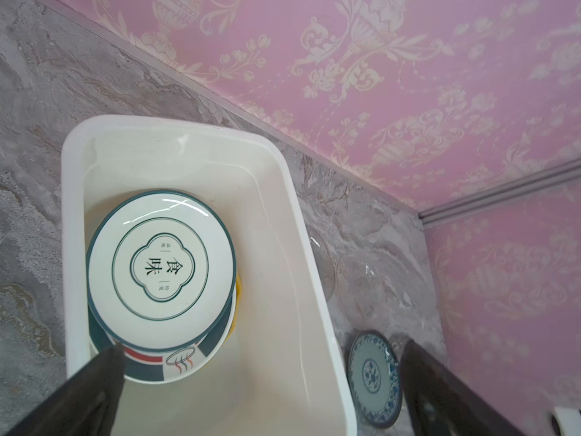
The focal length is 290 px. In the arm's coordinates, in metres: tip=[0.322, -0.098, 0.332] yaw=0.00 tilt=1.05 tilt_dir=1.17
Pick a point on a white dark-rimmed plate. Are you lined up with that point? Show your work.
White dark-rimmed plate: at (162, 266)
Going straight down, the gripper lands at: (102, 353)
Error right in the picture: about 0.040 m
Error up in the picture: about 0.088 m
Picture right, in the arm's axes = (cos(yaw), sin(yaw)) = (cos(0.00), sin(0.00)) = (1.000, 0.000)
Picture up, in the arm's axes = (-sin(yaw), cos(yaw)) = (0.000, 1.000)
Move = error right * picture right + error up * picture up = 0.040 * (1.000, 0.000) + 0.088 * (0.000, 1.000) = (0.040, 0.088) m
Goal = tip + move = (0.322, -0.098) + (0.040, 0.088) = (0.362, -0.010) m
Distance to move = sqrt(0.040^2 + 0.088^2) = 0.097 m
Lined up (within 0.02 m)? 0.097 >= 0.02, so no
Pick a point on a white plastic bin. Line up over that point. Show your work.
White plastic bin: at (266, 400)
Going straight down, the gripper lands at: (102, 353)
Error right in the picture: about 0.188 m
Error up in the picture: about -0.053 m
Picture right, in the arm's axes = (cos(yaw), sin(yaw)) = (cos(0.00), sin(0.00)) = (1.000, 0.000)
Picture up, in the arm's axes = (-sin(yaw), cos(yaw)) = (0.000, 1.000)
Move = error right * picture right + error up * picture up = 0.188 * (1.000, 0.000) + (-0.053) * (0.000, 1.000) = (0.188, -0.053) m
Goal = tip + move = (0.322, -0.098) + (0.188, -0.053) = (0.510, -0.151) m
Distance to move = sqrt(0.188^2 + (-0.053)^2) = 0.195 m
Lined up to begin with (within 0.02 m)? 0.195 >= 0.02, so no
